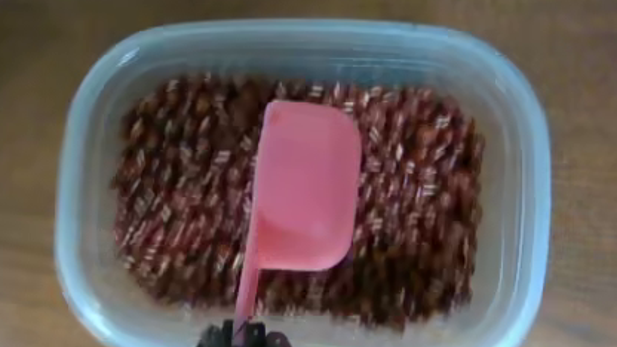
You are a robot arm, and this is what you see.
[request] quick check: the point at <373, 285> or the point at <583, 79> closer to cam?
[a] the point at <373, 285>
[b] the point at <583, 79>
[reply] a
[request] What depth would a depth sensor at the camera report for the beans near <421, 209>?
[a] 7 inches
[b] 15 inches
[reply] a
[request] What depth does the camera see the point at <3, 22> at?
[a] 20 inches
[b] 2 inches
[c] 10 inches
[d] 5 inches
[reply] c
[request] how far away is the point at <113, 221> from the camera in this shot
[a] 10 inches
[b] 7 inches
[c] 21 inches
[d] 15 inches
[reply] b
